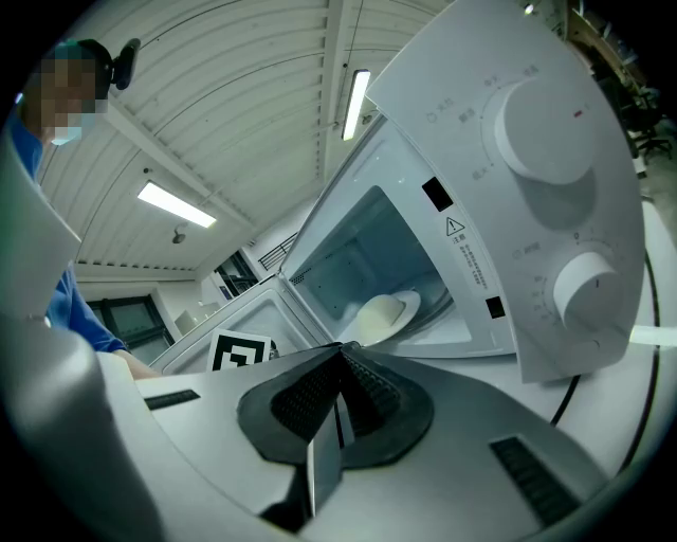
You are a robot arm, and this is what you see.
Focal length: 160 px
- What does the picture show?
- A wide-angle view past a gripper's fingers shows a white microwave with its door open and a pale rounded item on a dish inside, while a person in blue wearing a face mask stands at the left.
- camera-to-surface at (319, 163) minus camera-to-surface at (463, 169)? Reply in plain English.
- Along the optical axis, the surface at (319, 163) is offset behind the surface at (463, 169) by 2.9 m.
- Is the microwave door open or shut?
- Open
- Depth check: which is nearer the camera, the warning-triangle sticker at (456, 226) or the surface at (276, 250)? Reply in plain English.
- Of the warning-triangle sticker at (456, 226) and the surface at (276, 250), the lower depth value goes to the warning-triangle sticker at (456, 226).
